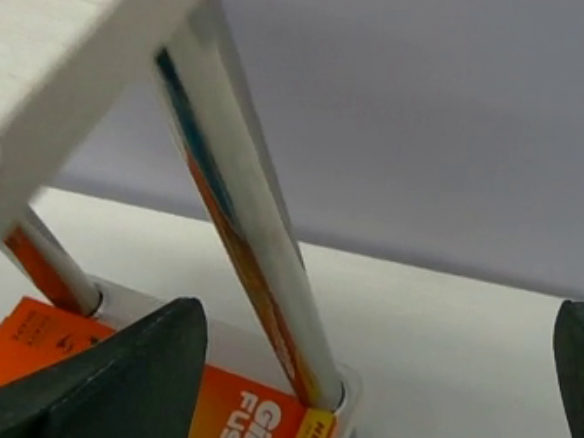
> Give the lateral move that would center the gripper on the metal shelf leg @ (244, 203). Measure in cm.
That's 3.9 cm left.
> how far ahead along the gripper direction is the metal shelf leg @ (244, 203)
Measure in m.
0.058 m.
